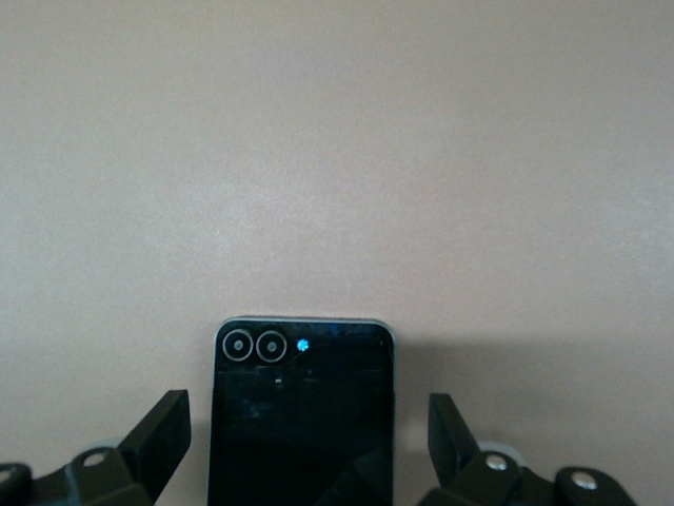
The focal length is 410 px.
[INFO] range to the small flip phone located at <303, 422>: 15.8 cm.
[INFO] extra depth of point <67, 452> over point <182, 401>: 2.7 cm.
[INFO] point <32, 53> observed depth: 18.7 cm.
[INFO] viewer distance to point <4, 178>: 18.1 cm.
[INFO] straight-line distance the small flip phone located at <303, 422> to point <570, 170>: 15.4 cm.
